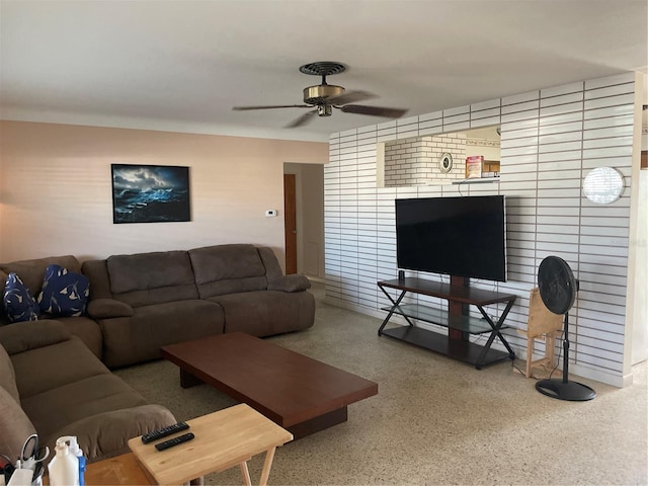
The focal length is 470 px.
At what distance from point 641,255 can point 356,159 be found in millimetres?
3217

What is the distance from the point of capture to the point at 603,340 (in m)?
3.58

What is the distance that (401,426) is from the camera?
117 inches

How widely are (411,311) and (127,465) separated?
11.5 feet

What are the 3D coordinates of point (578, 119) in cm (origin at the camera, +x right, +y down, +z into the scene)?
(198, -96, 364)

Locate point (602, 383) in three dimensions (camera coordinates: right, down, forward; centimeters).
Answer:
(214, 108, 358)

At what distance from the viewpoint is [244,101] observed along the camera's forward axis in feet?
13.6

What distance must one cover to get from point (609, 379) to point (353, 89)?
2.98 metres

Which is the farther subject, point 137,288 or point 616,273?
point 137,288

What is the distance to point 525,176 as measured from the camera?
4.05 meters

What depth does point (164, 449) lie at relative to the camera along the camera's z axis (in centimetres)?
156

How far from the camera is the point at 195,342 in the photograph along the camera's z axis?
3775 millimetres

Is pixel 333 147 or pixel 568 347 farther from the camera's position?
pixel 333 147

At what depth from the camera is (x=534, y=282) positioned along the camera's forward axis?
4.03 m

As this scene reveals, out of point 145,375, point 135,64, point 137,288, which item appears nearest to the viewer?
point 135,64

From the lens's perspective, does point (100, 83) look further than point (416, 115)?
No

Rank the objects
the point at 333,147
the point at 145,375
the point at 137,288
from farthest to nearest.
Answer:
the point at 333,147 → the point at 137,288 → the point at 145,375

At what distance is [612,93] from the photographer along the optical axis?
343 centimetres

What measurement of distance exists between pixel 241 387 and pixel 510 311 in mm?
2596

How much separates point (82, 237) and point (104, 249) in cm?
25

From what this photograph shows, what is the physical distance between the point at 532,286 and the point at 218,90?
3.10 meters

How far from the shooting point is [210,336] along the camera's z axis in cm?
429

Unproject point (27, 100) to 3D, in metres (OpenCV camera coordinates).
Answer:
(-2.52, -1.21, 3.97)
